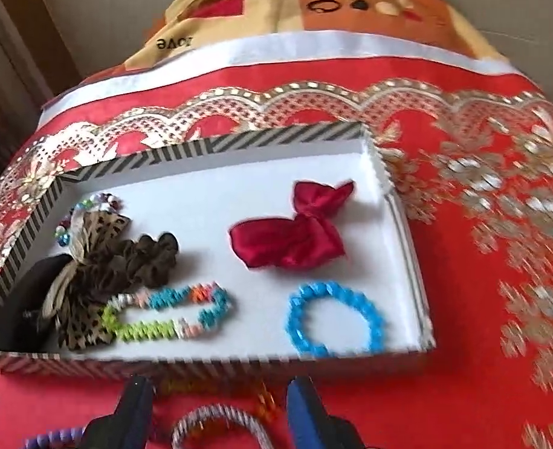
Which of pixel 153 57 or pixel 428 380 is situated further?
pixel 153 57

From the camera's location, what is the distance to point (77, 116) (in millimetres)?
469

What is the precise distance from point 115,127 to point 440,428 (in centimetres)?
46.7

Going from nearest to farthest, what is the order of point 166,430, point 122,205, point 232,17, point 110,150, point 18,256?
point 166,430
point 18,256
point 122,205
point 110,150
point 232,17

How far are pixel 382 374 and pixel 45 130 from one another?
55.5cm

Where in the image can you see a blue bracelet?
(333, 320)

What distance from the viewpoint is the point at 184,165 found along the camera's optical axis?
0.366 metres

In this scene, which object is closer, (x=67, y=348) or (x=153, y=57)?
(x=67, y=348)

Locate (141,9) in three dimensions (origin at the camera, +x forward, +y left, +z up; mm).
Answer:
(685, 266, 487)

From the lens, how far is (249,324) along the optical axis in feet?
0.775

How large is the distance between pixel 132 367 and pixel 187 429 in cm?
5.0

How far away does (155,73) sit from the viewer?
475 mm

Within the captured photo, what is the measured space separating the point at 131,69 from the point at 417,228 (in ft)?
1.446

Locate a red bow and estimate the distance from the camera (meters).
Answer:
(292,229), 0.264 meters

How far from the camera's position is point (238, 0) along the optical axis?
49.2 centimetres

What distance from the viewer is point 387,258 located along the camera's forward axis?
260mm

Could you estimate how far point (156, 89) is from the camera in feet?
1.504

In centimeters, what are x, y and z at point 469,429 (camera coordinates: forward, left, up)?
(16.9, -11.6, -10.8)

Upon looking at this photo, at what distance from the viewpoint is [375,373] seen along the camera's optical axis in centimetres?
19.2
